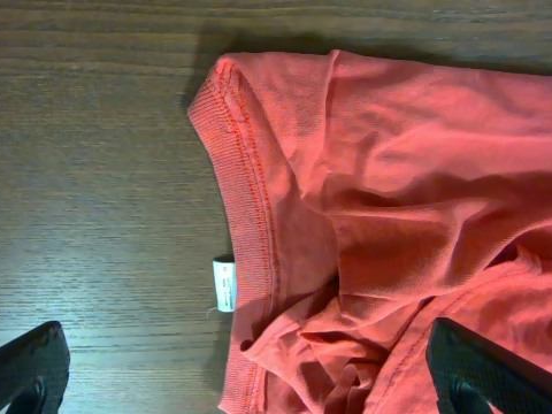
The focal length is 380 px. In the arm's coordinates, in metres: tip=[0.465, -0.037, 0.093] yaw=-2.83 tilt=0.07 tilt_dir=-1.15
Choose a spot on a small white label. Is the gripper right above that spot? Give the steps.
Small white label: pixel (224, 282)
Where the gripper would land: (250, 202)
Offset right in the image ≈ -0.014 m
Offset up in the image ≈ -0.049 m
Image right, in the arm's axes = (cos(yaw), sin(yaw)) = (cos(-2.83), sin(-2.83)) = (-0.952, -0.307)
Image up, in the arm's axes = (-sin(yaw), cos(yaw)) = (0.307, -0.952)
Move = offset right * image right + offset up * image up = -0.014 * (-0.952, -0.307) + (-0.049) * (0.307, -0.952) = (-0.002, 0.051) m
Goal = tip + move = (0.465, -0.037) + (-0.002, 0.051) = (0.463, 0.014) m
Distance to move = sqrt((-0.002)^2 + 0.051^2) = 0.051 m
Lined up (within 0.02 m)? 0.051 >= 0.02, so no
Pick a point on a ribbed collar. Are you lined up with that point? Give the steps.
Ribbed collar: pixel (244, 197)
Where the gripper would land: (250, 202)
Offset right in the image ≈ -0.002 m
Offset up in the image ≈ 0.003 m
Image right, in the arm's axes = (cos(yaw), sin(yaw)) = (cos(-2.83), sin(-2.83)) = (-0.952, -0.307)
Image up, in the arm's axes = (-sin(yaw), cos(yaw)) = (0.307, -0.952)
Move = offset right * image right + offset up * image up = -0.002 * (-0.952, -0.307) + 0.003 * (0.307, -0.952) = (0.003, -0.002) m
Goal = tip + move = (0.465, -0.037) + (0.003, -0.002) = (0.468, -0.039) m
Distance to move = sqrt(0.003^2 + (-0.002)^2) = 0.004 m
Lined up (within 0.02 m)? 0.004 < 0.02, so yes
